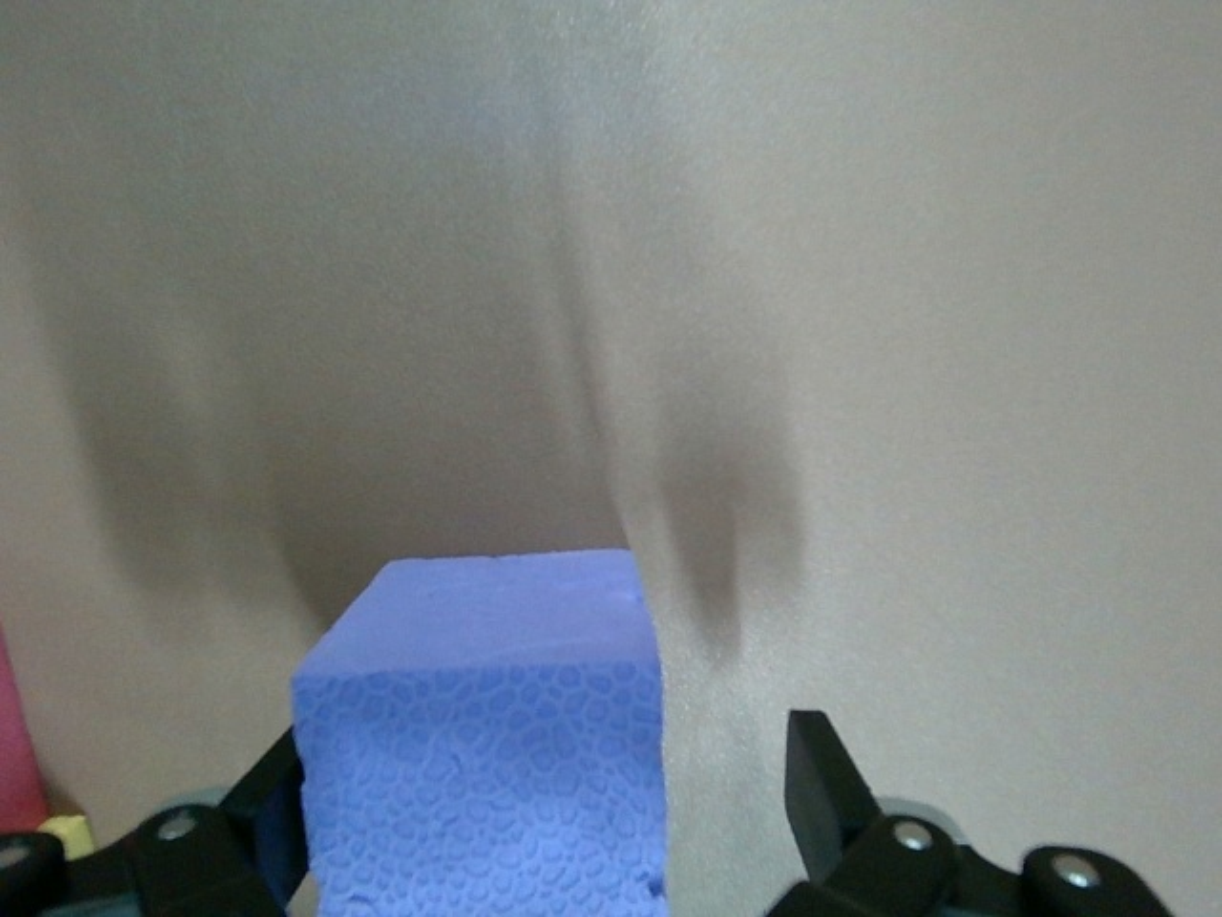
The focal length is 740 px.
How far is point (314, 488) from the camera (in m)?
0.171
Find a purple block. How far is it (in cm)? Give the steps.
Position in the image: (478, 707)
Endpoints: (297, 740), (660, 731)
Size in pixels = sqrt((660 - 297)^2 + (740 - 731)^2) = 363 px
Real size: about 5.8 cm
Depth = focal length * real size / size in pixels = 740 * 5.8 / 363 = 11.8 cm
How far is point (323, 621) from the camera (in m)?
0.176
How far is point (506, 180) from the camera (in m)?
0.162
